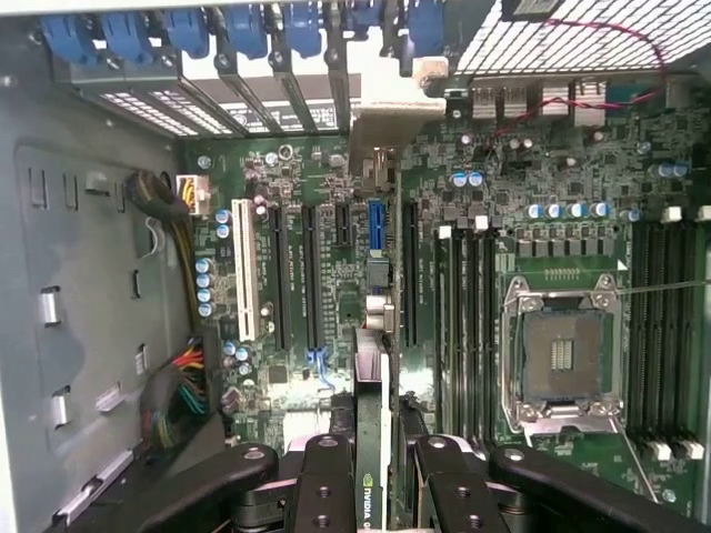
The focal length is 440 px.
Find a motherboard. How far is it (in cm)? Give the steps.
Pixel: (547, 241)
Opposite edges: (207, 324), (703, 310)
Size in the image = √((703 - 207)² + (324 - 310)²) = 496 px
Actual size ≈ 31.6 cm
Depth = focal length × actual size / size in the image = 440 × 31.6 / 496 = 28.0 cm
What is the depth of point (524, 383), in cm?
27.9
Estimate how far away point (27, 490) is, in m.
0.14
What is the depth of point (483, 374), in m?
0.28
